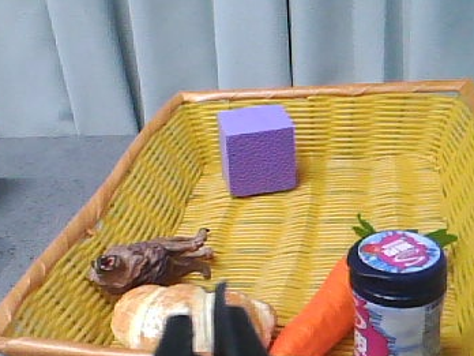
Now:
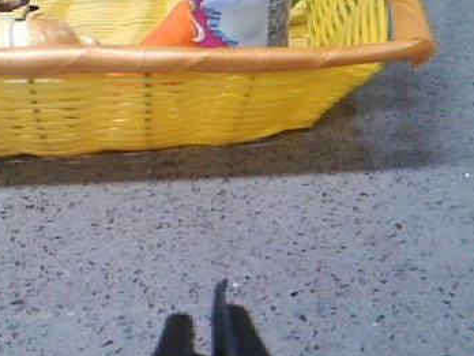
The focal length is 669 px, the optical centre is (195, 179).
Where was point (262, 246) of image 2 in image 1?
out of view
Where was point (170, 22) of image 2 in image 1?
[332, 290]
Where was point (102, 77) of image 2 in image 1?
out of view
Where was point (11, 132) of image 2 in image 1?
out of view
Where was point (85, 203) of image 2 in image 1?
out of view
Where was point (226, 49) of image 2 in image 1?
out of view
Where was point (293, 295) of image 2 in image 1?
out of view
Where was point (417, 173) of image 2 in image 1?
out of view
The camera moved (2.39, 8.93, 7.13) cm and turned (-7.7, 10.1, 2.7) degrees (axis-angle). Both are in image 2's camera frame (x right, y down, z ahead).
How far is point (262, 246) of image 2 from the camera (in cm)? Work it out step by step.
Match in image 1: out of view, so can't triangulate
Depth: about 24.8 cm
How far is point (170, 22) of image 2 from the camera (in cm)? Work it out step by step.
Match in image 1: (332, 290)
Lens distortion: small
Corrected for the turn = (332, 290) rotated by (7.7, -10.1, -2.7) degrees = (214, 194)
Parallax in y = 194 - 22 = 172 px
Pixels from centre = 194 - 179 = 15 px
Depth = (focal length * move down - pixels from centre * move ahead) / parallax = (669 * 8.93 - 15 * 7.13) / 172 = (5974.17 - 106.95) / 172 = 5867.22 / 172 = 34.1 cm
